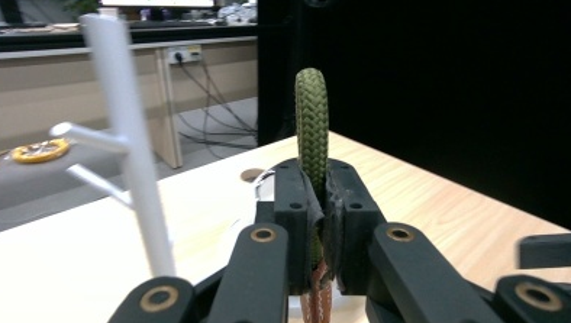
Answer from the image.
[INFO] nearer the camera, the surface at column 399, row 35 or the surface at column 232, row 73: The surface at column 399, row 35
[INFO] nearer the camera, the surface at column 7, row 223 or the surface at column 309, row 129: The surface at column 309, row 129
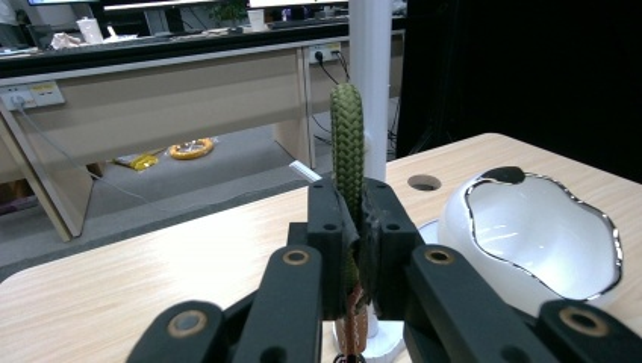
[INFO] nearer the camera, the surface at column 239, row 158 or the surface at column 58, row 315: The surface at column 58, row 315
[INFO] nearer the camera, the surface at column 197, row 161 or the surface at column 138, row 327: The surface at column 138, row 327
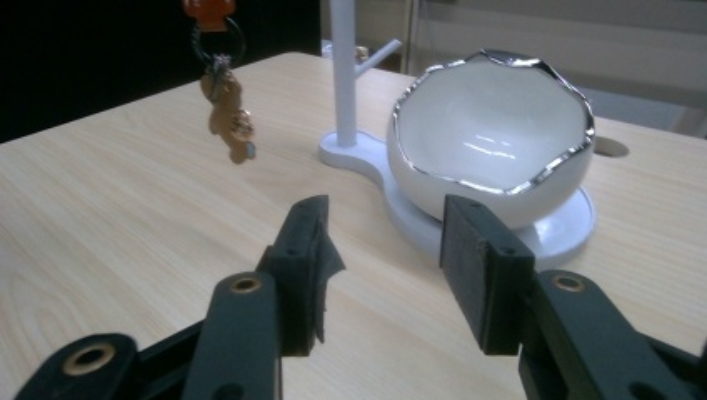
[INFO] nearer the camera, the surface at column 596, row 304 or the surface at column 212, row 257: The surface at column 596, row 304
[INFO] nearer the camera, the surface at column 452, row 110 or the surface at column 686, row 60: The surface at column 452, row 110
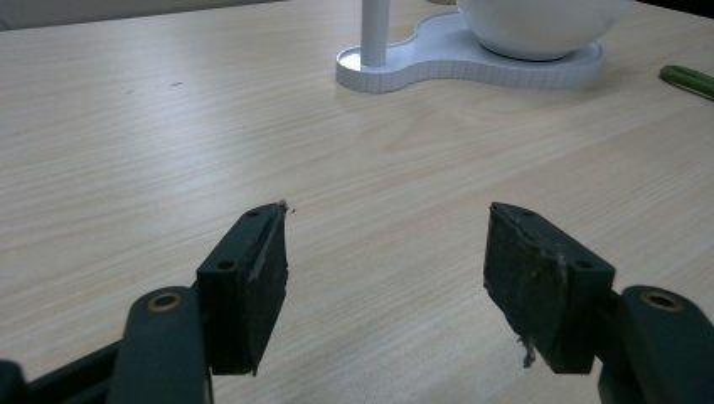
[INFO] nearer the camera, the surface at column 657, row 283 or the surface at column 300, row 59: The surface at column 657, row 283
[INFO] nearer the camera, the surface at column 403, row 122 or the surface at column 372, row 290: The surface at column 372, row 290
